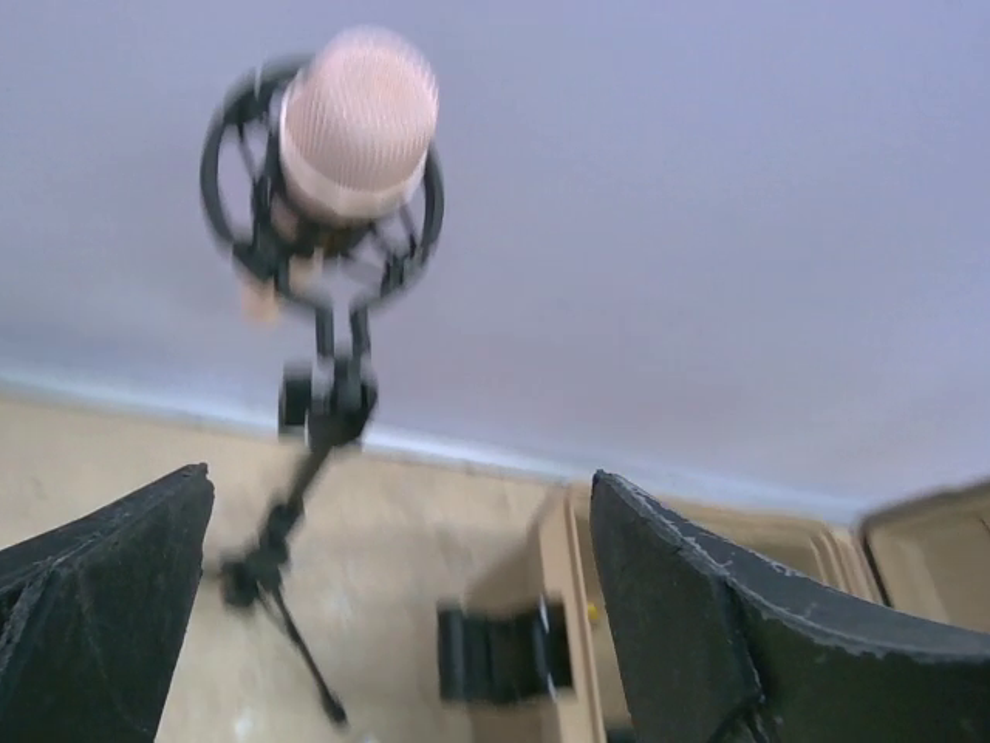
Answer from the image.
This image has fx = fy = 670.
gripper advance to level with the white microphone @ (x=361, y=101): 10.9 cm
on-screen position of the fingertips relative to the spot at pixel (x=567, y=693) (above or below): above
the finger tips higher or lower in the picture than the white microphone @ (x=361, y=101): lower
